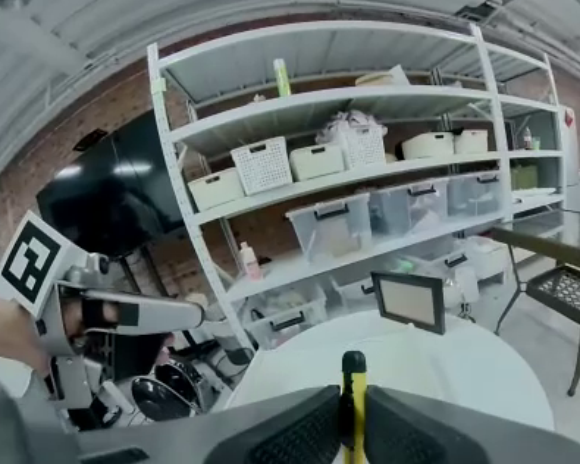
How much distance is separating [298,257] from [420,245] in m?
0.855

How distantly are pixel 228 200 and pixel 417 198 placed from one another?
978 mm

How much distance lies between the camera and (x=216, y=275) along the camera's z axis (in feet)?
3.783

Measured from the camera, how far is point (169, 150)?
1084mm

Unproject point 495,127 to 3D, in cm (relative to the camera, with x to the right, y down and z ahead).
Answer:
(128.1, -80.5, 107.3)

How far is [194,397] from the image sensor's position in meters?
1.078

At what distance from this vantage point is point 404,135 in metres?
1.682

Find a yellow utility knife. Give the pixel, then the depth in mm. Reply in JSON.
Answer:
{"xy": [351, 448], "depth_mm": 72}

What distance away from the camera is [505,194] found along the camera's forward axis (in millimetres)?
1090

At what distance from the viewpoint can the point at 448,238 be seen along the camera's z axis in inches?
54.57

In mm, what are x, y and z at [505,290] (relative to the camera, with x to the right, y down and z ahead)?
(1584, 358, 1116)

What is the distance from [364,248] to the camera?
1.139m

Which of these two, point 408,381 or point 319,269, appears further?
point 319,269

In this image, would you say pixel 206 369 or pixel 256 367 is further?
pixel 206 369

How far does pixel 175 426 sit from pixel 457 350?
378 millimetres

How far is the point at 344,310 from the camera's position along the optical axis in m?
1.200

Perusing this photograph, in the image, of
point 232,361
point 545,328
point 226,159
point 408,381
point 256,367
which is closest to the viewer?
point 408,381

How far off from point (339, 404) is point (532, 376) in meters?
0.314
